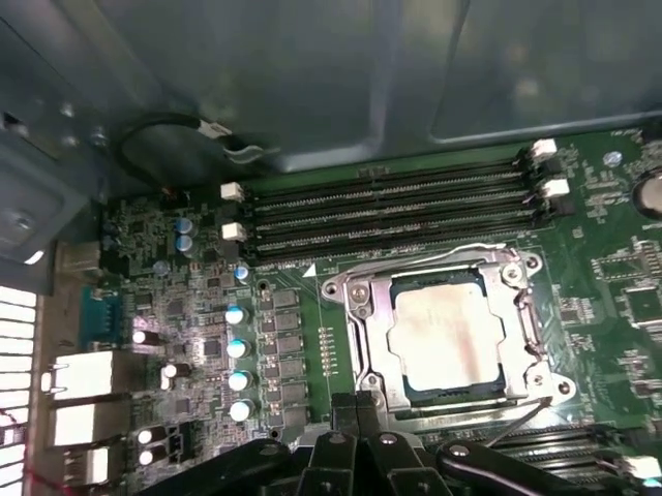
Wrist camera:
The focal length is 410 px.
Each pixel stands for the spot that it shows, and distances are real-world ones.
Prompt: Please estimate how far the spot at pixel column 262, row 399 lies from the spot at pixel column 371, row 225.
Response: The spot at pixel column 371, row 225 lies at a distance from the spot at pixel column 262, row 399 of about 9.5 cm.

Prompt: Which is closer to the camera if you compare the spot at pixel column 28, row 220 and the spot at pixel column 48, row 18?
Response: In the comparison between the spot at pixel column 28, row 220 and the spot at pixel column 48, row 18, the closer to the camera is the spot at pixel column 48, row 18.

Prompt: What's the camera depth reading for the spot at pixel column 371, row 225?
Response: The spot at pixel column 371, row 225 appears at a camera distance of 19.9 cm.

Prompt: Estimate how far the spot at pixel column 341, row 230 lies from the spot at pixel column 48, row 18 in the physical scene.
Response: The direct distance between the spot at pixel column 48, row 18 and the spot at pixel column 341, row 230 works out to 13.3 cm.

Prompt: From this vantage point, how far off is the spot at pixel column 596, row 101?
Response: The spot at pixel column 596, row 101 is at a depth of 18.5 cm.

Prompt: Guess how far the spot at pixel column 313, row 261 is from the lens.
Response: Looking through the camera, the spot at pixel column 313, row 261 is about 19.8 cm away.

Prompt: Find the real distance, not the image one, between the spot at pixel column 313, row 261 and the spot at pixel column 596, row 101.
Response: The actual distance between the spot at pixel column 313, row 261 and the spot at pixel column 596, row 101 is close to 14.9 cm.

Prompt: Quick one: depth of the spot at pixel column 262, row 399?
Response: From where the picture was taken, the spot at pixel column 262, row 399 is about 18.2 cm away.

